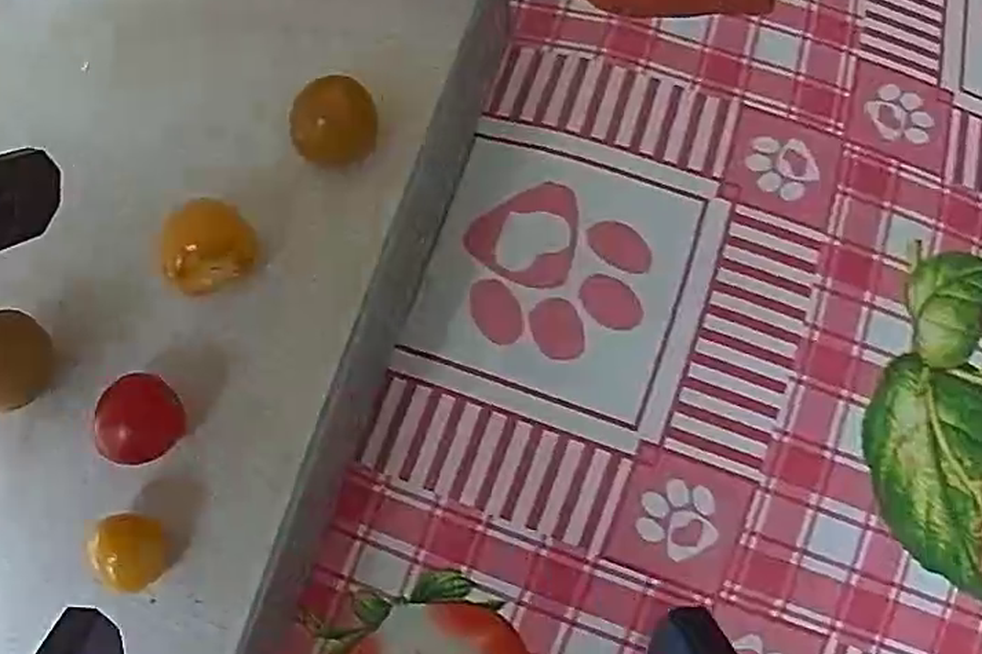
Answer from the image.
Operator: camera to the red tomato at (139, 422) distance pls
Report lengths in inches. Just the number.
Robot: 8.0
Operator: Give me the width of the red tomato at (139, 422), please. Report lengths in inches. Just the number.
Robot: 1.0
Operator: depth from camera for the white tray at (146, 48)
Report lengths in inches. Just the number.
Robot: 9.7
